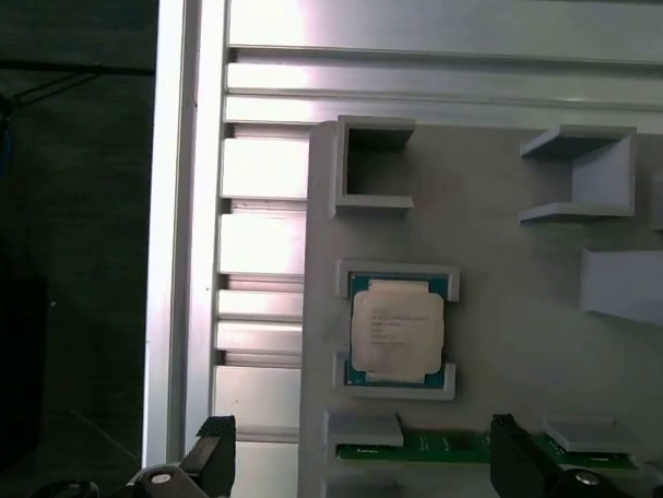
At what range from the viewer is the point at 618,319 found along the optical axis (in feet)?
0.72

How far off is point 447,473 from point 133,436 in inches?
42.56

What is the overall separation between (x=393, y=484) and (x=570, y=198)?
6.77 inches

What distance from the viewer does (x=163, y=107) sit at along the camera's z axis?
22.9cm

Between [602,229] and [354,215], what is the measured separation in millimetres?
127

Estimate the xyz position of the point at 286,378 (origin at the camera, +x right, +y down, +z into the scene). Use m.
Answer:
(-0.023, 0.068, 0.227)

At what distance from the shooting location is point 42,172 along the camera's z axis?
108.5 centimetres

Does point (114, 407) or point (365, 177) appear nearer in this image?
point (365, 177)

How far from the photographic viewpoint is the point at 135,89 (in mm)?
1083

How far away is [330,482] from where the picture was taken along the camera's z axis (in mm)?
219

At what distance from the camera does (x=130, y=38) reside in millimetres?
1098

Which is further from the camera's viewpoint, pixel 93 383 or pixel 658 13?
pixel 93 383

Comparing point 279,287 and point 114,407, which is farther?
point 114,407

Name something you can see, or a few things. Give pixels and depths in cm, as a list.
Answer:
- cpu (393, 331): 20.5 cm
- green memory stick (424, 450): 20.0 cm

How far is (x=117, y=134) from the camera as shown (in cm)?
108.5

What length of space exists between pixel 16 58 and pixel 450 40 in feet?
4.24

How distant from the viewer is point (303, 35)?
22.8 centimetres

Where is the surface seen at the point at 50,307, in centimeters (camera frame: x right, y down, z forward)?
(-70.1, 14.6, 107.8)
